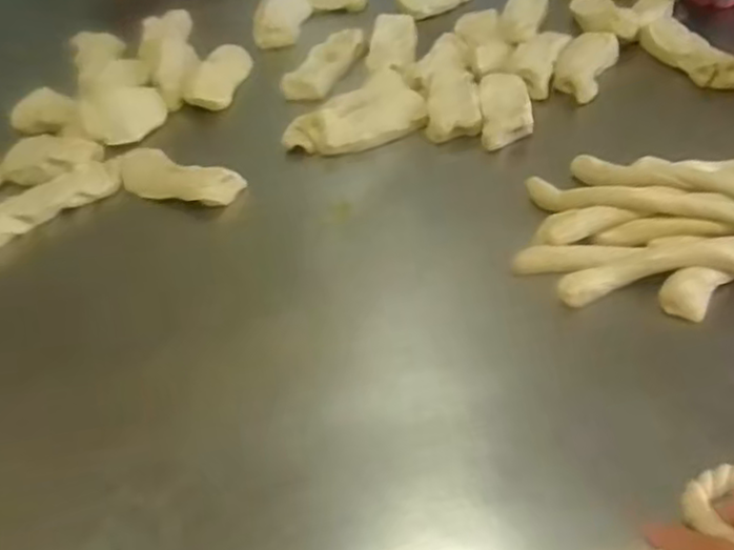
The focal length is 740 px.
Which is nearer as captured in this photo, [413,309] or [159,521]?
[159,521]

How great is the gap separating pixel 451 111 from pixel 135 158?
303 millimetres

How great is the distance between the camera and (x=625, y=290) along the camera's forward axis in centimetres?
53.4

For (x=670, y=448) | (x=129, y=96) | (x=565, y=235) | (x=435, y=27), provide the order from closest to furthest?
(x=670, y=448), (x=565, y=235), (x=129, y=96), (x=435, y=27)

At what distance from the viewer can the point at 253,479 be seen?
1.600 ft

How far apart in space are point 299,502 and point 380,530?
0.187 ft

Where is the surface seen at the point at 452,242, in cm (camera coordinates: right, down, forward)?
(7.3, -2.8, 62.1)

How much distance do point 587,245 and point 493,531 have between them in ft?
0.747

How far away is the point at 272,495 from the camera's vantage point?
0.477m

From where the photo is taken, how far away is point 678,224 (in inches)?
21.27

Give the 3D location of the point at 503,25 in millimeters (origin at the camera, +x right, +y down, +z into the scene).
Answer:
(153, -280, 800)

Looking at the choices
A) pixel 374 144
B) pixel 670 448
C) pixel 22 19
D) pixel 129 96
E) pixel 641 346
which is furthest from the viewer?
pixel 22 19

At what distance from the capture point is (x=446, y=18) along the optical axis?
2.922 ft

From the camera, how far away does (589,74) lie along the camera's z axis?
0.722 meters

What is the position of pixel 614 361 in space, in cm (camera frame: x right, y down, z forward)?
(17.3, 6.0, 50.5)

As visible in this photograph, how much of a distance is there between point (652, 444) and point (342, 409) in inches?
8.03

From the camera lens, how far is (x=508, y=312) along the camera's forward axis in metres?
0.552

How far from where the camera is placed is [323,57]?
0.833 m

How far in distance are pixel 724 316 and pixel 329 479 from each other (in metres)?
0.290

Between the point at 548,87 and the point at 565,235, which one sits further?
the point at 548,87

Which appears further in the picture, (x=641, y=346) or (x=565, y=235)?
(x=565, y=235)

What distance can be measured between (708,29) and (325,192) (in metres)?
0.493

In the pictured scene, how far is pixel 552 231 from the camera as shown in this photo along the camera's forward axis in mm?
561
